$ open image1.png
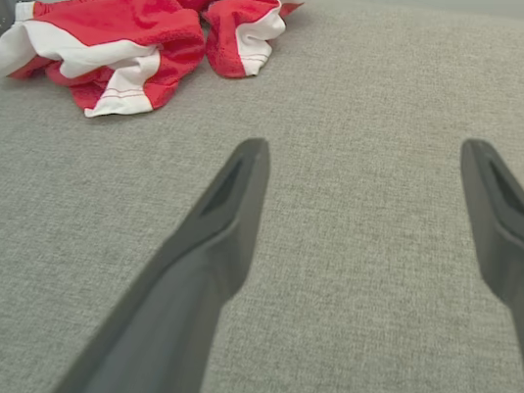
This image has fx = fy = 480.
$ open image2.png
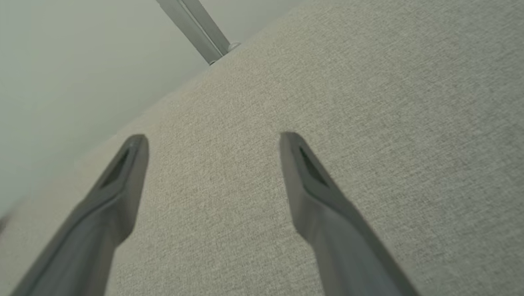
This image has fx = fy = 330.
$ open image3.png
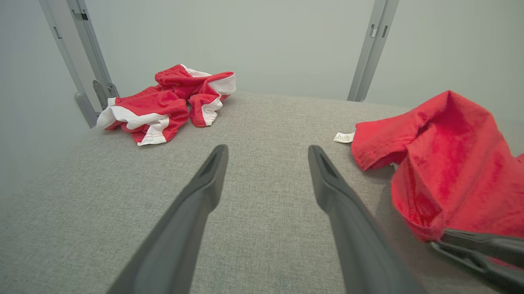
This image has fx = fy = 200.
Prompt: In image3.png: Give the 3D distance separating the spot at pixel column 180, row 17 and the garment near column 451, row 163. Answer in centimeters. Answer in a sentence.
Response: Taking depth into account, the spot at pixel column 180, row 17 and the garment near column 451, row 163 are 74.2cm apart.

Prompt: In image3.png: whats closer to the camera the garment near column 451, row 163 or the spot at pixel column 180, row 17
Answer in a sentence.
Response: Between the garment near column 451, row 163 and the spot at pixel column 180, row 17, the one that comes first in depth is the garment near column 451, row 163.

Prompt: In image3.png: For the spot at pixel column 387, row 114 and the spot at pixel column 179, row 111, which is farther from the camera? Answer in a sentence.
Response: Of the pair the spot at pixel column 387, row 114 and the spot at pixel column 179, row 111, the one farther out is the spot at pixel column 387, row 114.

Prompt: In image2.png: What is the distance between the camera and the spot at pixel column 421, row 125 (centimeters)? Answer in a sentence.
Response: The spot at pixel column 421, row 125 has a depth from the camera of 21.7cm.

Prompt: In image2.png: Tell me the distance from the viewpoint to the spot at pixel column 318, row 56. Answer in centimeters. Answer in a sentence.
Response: The spot at pixel column 318, row 56 lies at roughly 30.7cm from the camera.

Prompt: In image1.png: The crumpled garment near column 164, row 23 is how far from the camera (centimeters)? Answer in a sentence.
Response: The distance from the camera to the crumpled garment near column 164, row 23 is 30.4cm.

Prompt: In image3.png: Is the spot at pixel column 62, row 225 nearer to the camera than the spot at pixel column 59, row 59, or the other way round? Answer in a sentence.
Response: Looking at the spot at pixel column 59, row 59 and the spot at pixel column 62, row 225, the camera sits closer to the spot at pixel column 62, row 225.

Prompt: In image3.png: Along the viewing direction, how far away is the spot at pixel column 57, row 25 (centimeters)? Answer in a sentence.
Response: Looking through the camera, the spot at pixel column 57, row 25 is about 55.5cm away.

